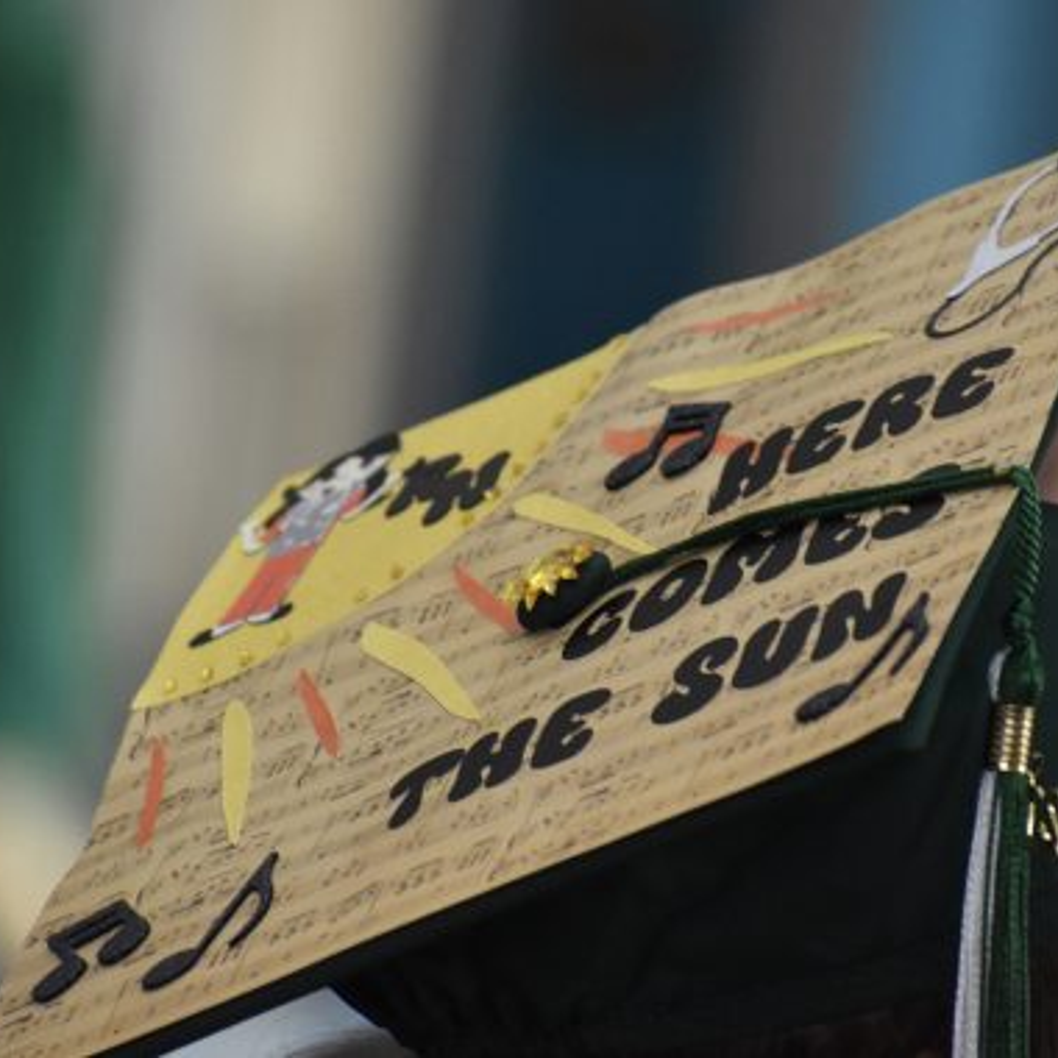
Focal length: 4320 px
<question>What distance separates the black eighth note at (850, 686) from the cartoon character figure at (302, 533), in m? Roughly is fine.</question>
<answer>0.26 metres.</answer>
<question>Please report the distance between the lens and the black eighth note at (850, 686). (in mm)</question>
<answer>911 millimetres.</answer>
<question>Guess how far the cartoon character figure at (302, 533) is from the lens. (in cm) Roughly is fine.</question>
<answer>113 centimetres.</answer>
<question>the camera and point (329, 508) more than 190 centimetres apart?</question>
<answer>No.</answer>
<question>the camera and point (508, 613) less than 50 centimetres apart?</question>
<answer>No.</answer>
